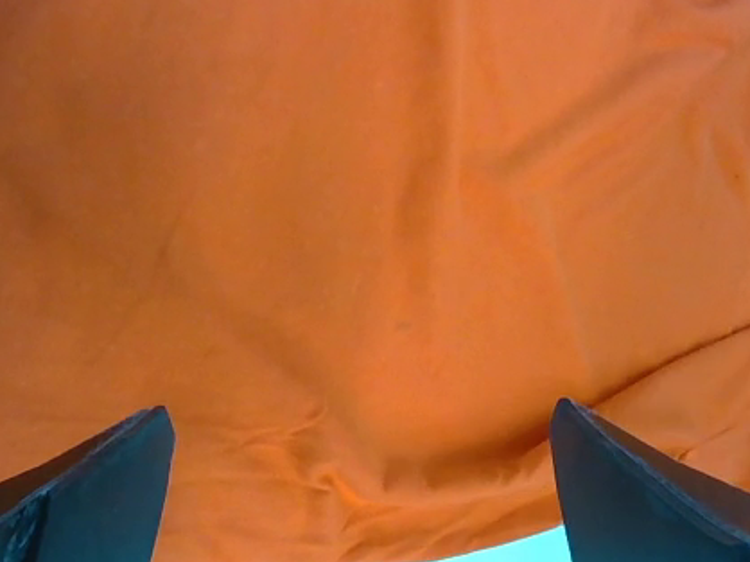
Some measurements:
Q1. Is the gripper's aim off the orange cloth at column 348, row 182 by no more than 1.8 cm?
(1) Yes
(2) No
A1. 2

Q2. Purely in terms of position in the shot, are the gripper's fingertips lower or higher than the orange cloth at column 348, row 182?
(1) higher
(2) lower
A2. 2

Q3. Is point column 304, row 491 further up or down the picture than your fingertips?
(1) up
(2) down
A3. 2

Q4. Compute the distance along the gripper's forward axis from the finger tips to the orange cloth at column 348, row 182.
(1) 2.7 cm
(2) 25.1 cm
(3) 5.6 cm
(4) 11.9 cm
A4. 4

